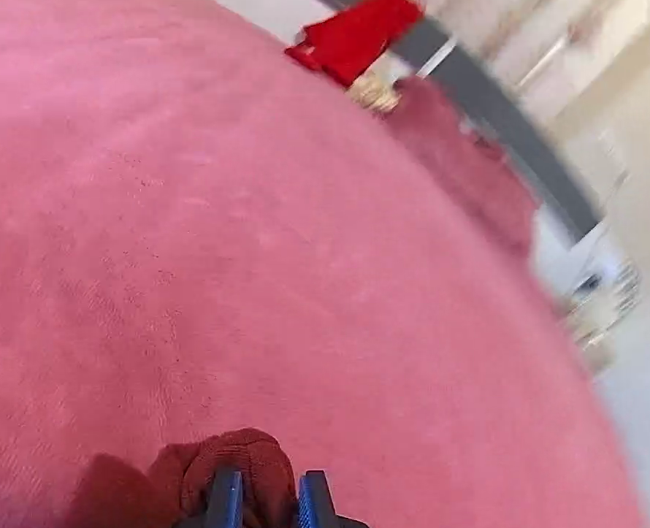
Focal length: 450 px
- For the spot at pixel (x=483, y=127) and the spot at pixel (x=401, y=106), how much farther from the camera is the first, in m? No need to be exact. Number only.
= 0.3
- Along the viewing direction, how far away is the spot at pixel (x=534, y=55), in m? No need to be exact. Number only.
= 1.5
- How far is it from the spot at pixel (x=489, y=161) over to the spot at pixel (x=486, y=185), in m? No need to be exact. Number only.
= 0.1
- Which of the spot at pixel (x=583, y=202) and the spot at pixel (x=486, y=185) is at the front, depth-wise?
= spot at pixel (x=486, y=185)
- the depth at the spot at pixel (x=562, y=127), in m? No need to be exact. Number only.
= 1.6
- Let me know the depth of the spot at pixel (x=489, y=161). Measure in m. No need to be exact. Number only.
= 1.4
